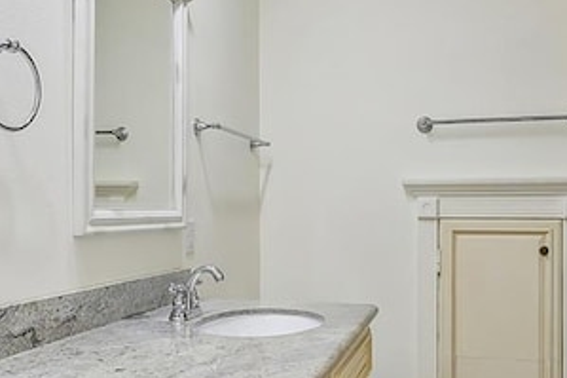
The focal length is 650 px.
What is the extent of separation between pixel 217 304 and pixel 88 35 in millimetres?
947

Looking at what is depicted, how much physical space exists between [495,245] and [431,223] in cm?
28

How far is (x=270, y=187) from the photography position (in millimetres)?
2992

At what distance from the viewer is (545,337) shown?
261 cm

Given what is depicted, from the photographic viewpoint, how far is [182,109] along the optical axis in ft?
6.95

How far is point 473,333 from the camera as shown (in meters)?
2.69

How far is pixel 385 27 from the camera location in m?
2.90

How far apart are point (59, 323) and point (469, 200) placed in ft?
5.97

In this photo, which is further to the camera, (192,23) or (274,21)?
(274,21)

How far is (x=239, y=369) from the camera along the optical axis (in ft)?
3.87

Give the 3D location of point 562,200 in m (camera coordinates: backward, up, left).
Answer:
(-2.62, -0.05, -1.12)

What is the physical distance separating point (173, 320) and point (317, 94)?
1.55 metres

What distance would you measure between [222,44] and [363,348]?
1335 millimetres

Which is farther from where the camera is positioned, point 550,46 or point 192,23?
point 550,46

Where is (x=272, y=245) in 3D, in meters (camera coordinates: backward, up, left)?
(-2.98, -0.27, 0.05)

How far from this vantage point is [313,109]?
2961mm

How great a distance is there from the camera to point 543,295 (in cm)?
263

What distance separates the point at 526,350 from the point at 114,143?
1.86 m

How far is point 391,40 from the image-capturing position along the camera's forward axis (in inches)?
114

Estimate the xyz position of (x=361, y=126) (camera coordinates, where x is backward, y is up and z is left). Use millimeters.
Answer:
(-2902, 272, -343)
